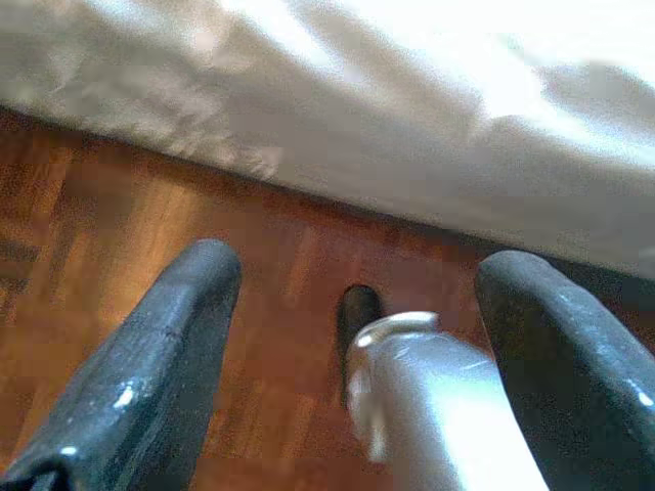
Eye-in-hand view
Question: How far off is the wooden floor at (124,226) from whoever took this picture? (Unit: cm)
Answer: 69.5cm

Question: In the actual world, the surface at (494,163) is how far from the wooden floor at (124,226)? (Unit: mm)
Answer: 624mm

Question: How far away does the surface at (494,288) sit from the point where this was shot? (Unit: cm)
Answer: 9.4cm

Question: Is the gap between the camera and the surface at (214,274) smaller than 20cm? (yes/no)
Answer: yes

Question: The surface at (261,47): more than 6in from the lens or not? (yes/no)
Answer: yes

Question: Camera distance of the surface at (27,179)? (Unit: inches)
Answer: 28.2in

